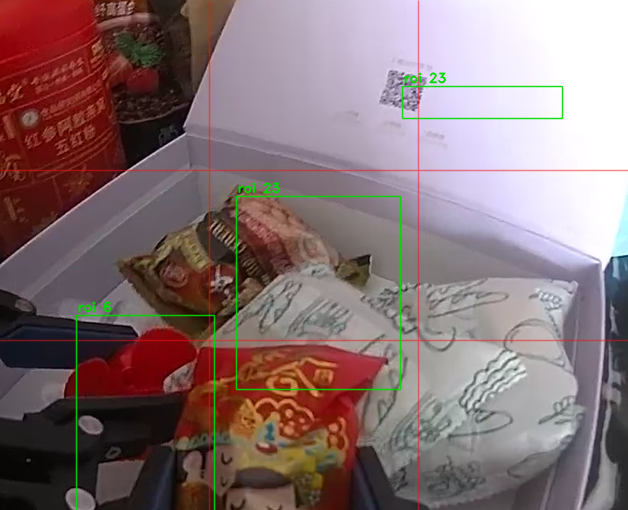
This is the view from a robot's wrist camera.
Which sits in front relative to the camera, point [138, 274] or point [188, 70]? point [138, 274]
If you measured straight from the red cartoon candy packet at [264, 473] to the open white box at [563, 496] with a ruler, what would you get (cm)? 9.1 centimeters
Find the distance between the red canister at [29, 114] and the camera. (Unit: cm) 20.5 centimeters
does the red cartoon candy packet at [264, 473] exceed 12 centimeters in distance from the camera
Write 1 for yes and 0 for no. 0
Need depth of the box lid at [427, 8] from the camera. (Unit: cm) 22.7 centimeters
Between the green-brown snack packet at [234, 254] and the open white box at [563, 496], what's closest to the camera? the open white box
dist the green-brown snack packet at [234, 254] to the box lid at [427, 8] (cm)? 15.7 centimeters
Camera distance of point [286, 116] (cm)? 24.5 centimeters
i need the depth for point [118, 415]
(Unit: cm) 12.8 centimeters
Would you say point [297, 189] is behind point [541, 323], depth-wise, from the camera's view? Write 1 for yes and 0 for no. 1
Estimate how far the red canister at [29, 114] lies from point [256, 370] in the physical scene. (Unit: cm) 17.7 centimeters
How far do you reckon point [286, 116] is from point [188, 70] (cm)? 9.6 centimeters
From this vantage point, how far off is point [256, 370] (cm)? 12.0 centimeters
